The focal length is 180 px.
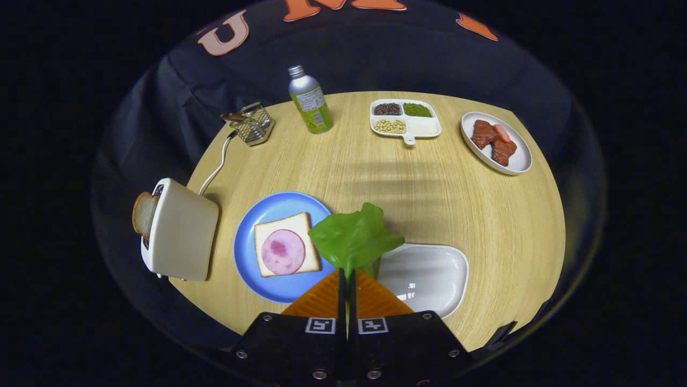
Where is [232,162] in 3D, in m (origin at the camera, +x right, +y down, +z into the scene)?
(-0.340, -0.128, 0.421)

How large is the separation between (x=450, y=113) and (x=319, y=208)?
42.4cm

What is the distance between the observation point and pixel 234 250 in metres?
0.255

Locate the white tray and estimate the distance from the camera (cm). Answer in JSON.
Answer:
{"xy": [429, 277], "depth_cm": 20.9}

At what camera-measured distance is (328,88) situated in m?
0.524

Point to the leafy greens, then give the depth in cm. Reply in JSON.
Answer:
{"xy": [354, 236], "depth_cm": 15.3}

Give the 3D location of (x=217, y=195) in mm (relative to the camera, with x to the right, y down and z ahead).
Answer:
(-351, -16, 375)

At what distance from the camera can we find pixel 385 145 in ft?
1.096

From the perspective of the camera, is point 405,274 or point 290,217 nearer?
point 405,274

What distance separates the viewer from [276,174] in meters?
0.357

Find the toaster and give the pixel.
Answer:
(182, 231)

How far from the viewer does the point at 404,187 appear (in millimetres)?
287

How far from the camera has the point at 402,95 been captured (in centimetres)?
41.6

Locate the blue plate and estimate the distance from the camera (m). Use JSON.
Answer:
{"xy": [252, 258], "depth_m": 0.271}

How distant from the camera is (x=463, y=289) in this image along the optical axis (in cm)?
18.4

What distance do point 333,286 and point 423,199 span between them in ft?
0.728

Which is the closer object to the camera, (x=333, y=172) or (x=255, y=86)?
(x=333, y=172)

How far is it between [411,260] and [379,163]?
7.92 inches

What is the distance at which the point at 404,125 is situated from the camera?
333 millimetres

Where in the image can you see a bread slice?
[143, 214]

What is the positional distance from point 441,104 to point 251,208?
1.804 ft

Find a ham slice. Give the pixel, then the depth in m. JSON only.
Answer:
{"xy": [283, 252], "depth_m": 0.254}

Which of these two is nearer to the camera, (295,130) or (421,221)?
(421,221)
